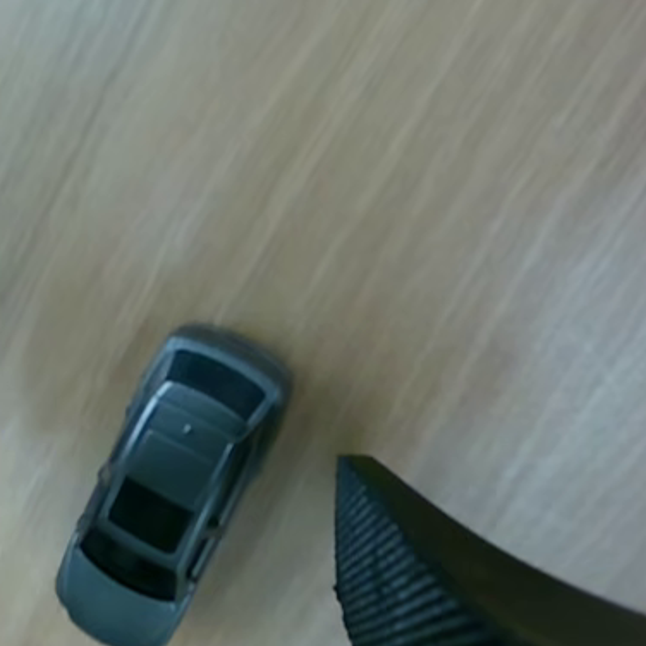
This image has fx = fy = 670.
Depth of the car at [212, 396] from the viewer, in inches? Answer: 5 in
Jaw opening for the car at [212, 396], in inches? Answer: 1 in
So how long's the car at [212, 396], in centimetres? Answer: 7 cm
